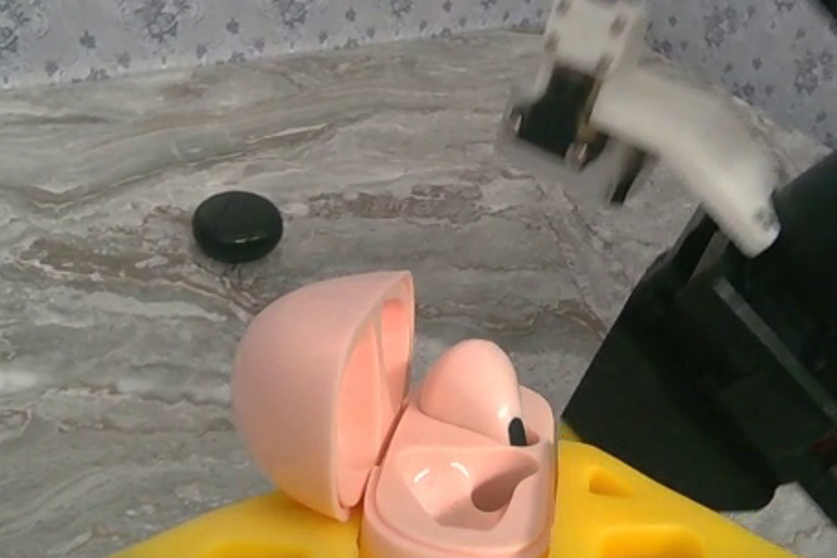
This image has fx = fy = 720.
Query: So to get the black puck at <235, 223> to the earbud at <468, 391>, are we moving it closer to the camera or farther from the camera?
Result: closer
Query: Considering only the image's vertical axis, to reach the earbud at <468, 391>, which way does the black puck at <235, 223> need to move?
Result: down
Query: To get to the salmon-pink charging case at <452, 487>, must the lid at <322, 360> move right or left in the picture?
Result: right
